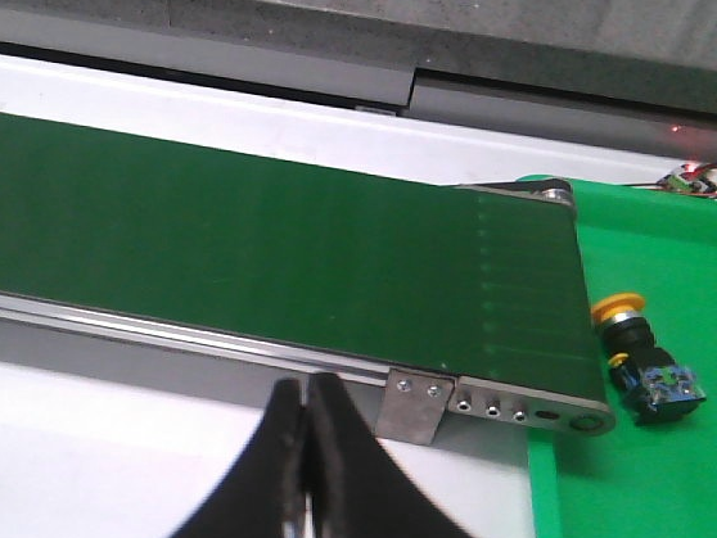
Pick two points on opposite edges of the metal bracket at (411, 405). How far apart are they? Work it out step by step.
Real size ≈ 3.3 cm
Opposite edges: (383, 399), (443, 413)
Size in pixels = √((443 - 383)² + (413 - 399)²) = 62 px
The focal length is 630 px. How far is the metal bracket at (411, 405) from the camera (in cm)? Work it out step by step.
Distance from the camera = focal length × real size / size in pixels = 630 × 3.3 / 62 = 33.5 cm
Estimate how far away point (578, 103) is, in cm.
57.0
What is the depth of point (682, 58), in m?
0.511
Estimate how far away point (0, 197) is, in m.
0.387
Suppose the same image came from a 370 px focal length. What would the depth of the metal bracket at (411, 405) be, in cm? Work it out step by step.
Distance from the camera = focal length × real size / size in pixels = 370 × 3.3 / 62 = 19.7 cm
